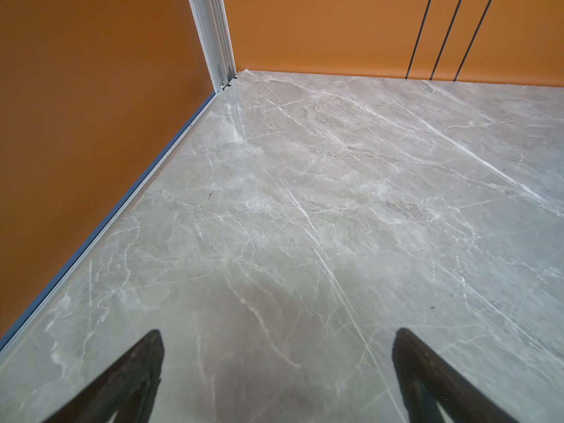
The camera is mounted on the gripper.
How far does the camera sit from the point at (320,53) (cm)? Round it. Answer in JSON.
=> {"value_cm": 41}
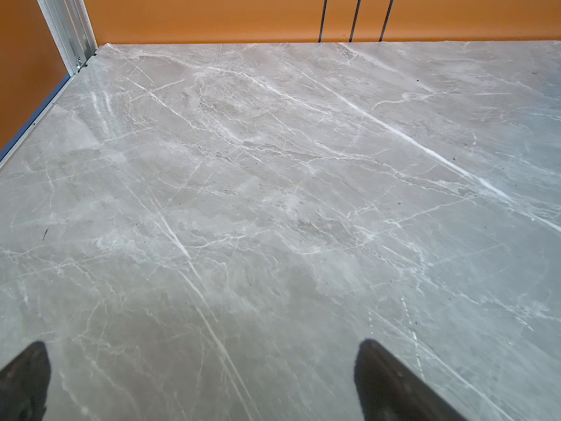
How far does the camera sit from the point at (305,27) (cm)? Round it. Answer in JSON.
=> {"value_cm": 41}
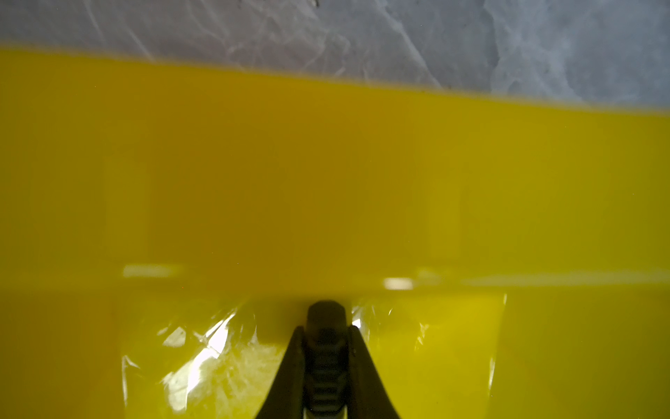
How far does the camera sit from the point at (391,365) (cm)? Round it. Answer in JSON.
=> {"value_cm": 10}
